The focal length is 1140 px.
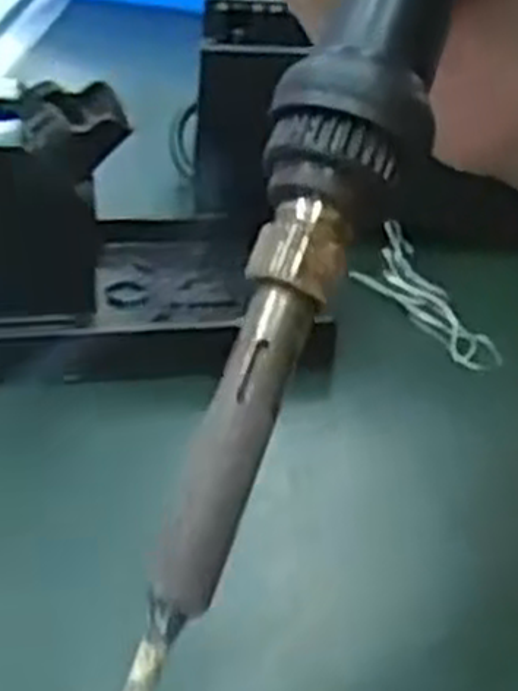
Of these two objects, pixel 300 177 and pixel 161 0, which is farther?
pixel 161 0

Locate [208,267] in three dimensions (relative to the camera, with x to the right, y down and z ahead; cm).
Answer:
(-1.7, -2.6, 37.6)

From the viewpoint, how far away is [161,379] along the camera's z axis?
0.336 m

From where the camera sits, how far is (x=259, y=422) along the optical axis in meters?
0.145

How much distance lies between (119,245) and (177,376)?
0.067 m

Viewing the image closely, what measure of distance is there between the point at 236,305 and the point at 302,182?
208 millimetres

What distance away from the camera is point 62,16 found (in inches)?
24.45

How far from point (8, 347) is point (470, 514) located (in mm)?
152

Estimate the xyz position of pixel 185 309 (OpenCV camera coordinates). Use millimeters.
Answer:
(-23, -11, 355)

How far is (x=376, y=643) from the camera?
13.94 inches

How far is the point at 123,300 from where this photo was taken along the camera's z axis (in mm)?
356

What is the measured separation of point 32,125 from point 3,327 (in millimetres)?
57

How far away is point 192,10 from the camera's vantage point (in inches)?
24.55

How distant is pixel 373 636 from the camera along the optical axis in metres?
0.355

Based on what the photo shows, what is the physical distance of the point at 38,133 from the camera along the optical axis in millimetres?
316

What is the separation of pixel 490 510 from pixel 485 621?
34 millimetres

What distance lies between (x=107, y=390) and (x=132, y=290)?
0.134 ft

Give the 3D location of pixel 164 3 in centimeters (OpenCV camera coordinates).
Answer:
(-5.4, -19.2, 62.6)

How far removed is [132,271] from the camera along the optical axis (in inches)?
14.59
